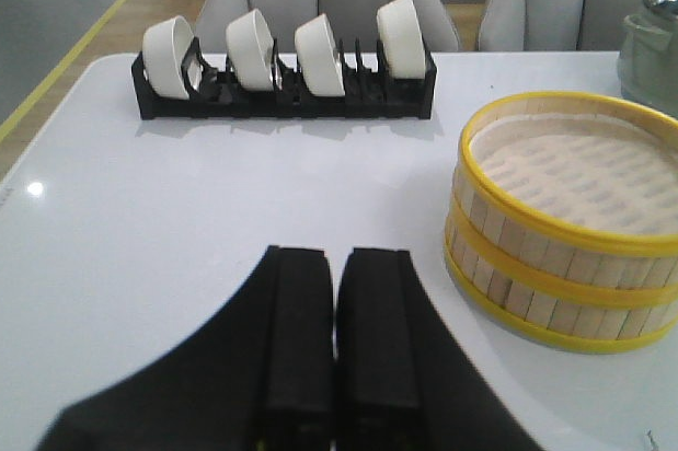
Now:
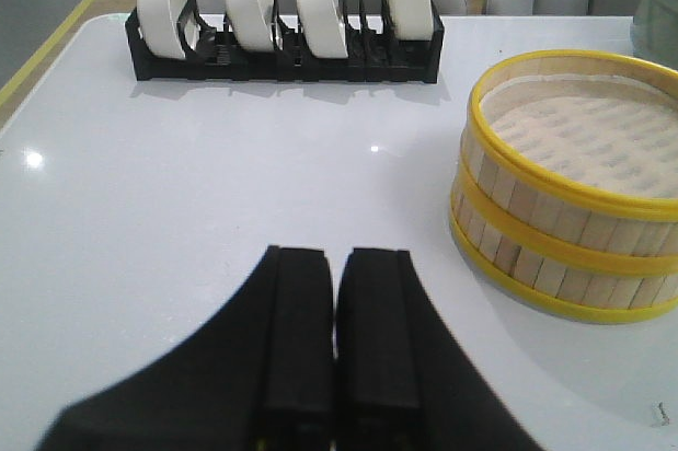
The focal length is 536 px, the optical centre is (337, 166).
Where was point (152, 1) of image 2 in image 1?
[157, 46]
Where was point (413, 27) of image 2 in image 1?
[407, 68]
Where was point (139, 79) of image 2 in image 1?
[144, 118]
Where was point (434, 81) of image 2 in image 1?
[428, 117]
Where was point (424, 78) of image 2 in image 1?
[418, 114]
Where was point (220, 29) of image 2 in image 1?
[222, 69]
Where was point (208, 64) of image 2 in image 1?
[210, 103]
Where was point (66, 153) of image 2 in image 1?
[74, 192]
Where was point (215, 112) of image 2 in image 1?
[217, 149]
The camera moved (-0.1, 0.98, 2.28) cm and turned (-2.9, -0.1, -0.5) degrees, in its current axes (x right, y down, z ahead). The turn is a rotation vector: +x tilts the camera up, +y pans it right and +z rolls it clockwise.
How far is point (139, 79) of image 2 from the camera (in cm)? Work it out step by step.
Same point in image 1: (144, 118)
Lens distortion: small
Corrected for the turn = (144, 118) rotated by (2.9, 0.1, 0.5) degrees = (144, 89)
Shift in y = 89 − 79 = 10 px
Pixels from centre = 89 − 166 = -77 px
Depth = (focal length × move down − pixels from centre × move ahead) / shift = (536 × 0.98 − (-77) × 2.28) / 10 = (525.28 − (-175.56)) / 10 = 700.84 / 10 = 70.1 cm
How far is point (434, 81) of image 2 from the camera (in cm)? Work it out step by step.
Same point in image 1: (428, 117)
Lens distortion: small
Corrected for the turn = (428, 117) rotated by (2.9, 0.1, 0.5) degrees = (430, 90)
Shift in y = 90 − 81 = 9 px, too small to triangulate
Estimated depth ≈ 72.7 cm
